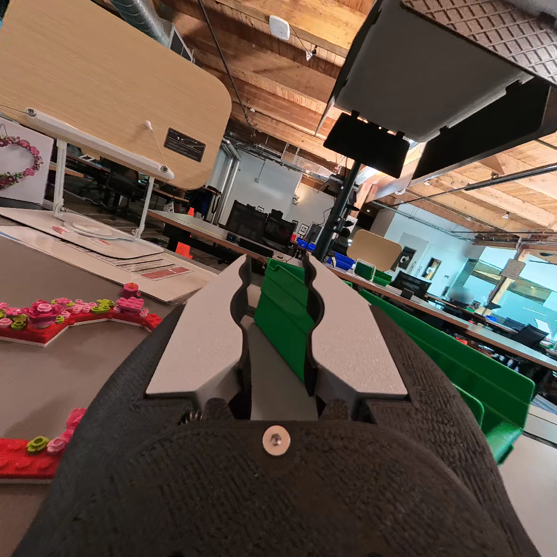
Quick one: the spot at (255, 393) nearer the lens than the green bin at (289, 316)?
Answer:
yes
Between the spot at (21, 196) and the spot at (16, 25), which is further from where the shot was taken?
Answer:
the spot at (21, 196)
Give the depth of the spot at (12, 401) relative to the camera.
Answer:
139 millimeters
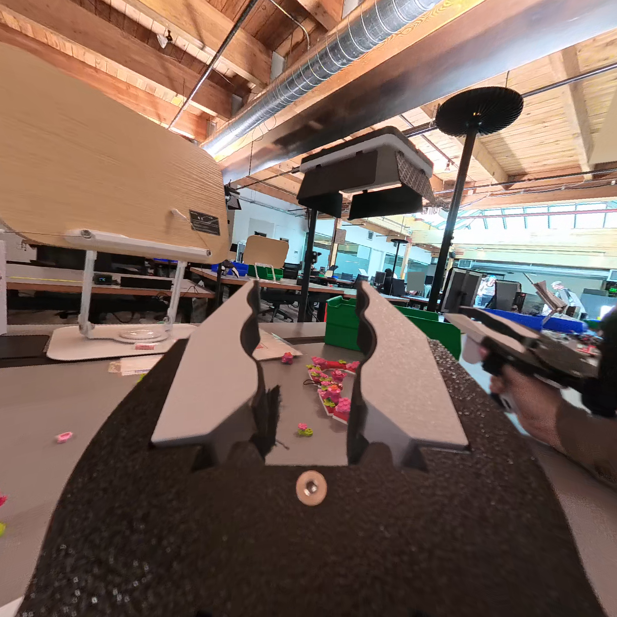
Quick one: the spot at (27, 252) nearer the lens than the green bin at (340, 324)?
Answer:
no
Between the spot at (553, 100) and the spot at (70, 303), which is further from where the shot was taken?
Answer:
the spot at (553, 100)
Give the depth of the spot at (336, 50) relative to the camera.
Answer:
2057 millimeters
